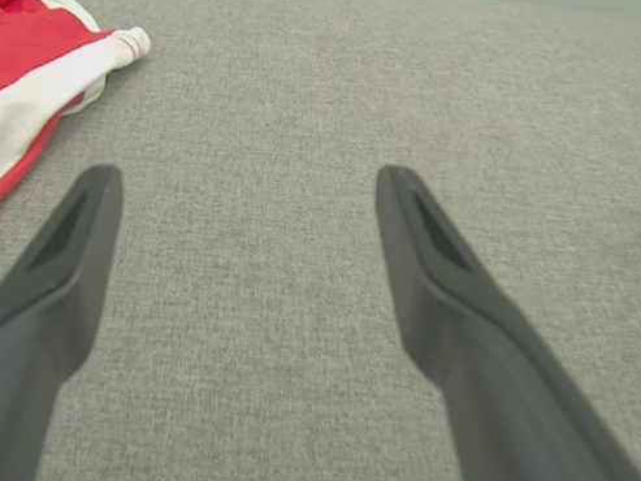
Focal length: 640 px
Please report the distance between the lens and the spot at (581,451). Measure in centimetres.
Roughly 6.8 cm
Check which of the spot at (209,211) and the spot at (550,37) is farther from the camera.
The spot at (550,37)
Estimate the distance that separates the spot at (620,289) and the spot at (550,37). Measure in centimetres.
Roughly 22.1 cm
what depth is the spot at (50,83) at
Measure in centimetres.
Roughly 24.5 cm
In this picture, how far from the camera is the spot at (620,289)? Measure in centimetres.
Roughly 25.1 cm
